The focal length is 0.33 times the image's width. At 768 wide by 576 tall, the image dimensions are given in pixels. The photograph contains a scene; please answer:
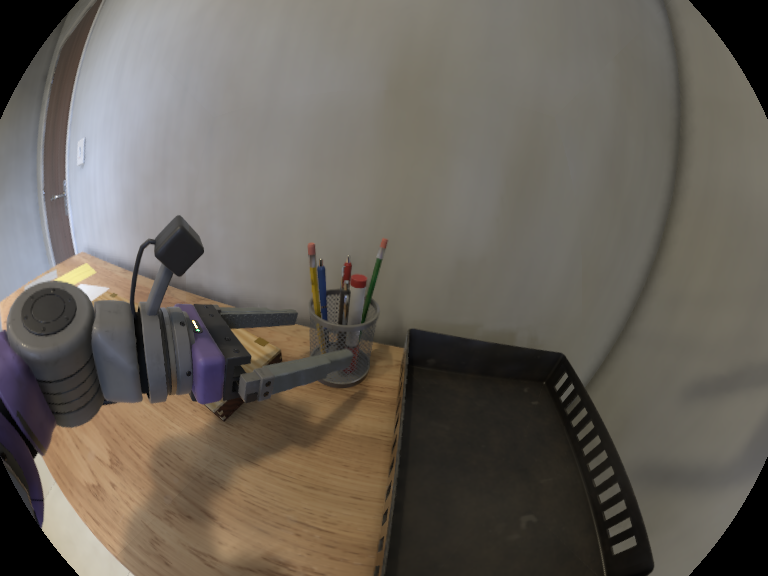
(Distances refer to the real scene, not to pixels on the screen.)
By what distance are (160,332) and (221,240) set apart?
1.014 feet

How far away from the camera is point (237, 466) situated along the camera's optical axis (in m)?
0.17

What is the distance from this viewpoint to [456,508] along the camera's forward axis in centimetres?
16.6

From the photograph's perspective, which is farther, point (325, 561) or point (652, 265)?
point (652, 265)

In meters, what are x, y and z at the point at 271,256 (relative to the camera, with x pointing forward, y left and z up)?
(0.362, 0.174, 0.049)

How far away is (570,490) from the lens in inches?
6.53

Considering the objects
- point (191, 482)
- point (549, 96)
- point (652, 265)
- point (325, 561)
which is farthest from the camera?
point (652, 265)

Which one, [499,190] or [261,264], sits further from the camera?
[261,264]

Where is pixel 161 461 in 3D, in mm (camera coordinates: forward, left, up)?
(137, 222, -173)

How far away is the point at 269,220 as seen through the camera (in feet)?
1.10

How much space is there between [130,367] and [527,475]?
36.1cm

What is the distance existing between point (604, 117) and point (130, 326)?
54.5cm

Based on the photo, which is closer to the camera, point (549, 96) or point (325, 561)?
point (325, 561)

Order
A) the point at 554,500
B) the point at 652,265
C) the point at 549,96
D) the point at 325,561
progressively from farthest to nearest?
the point at 652,265, the point at 549,96, the point at 554,500, the point at 325,561

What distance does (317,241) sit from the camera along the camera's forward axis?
34.3cm

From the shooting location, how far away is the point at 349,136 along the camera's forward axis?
0.28 meters

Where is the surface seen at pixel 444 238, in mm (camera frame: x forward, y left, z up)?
(320, -79, 65)

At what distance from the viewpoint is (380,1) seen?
0.589ft

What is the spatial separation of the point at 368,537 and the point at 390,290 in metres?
0.30

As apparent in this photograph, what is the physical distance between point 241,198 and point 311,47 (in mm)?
246

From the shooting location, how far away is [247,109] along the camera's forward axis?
0.869ft

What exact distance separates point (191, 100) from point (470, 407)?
64.5 cm

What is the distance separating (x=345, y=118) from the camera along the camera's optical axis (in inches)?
10.49
